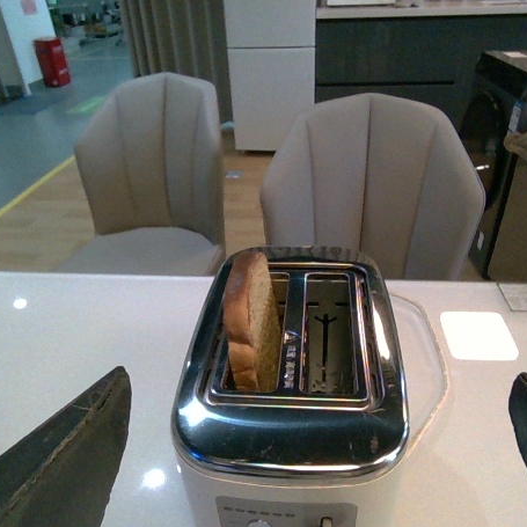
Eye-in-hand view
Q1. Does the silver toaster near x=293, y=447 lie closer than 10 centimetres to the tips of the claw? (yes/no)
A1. No

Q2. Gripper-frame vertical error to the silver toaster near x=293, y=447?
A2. 14.5 centimetres down

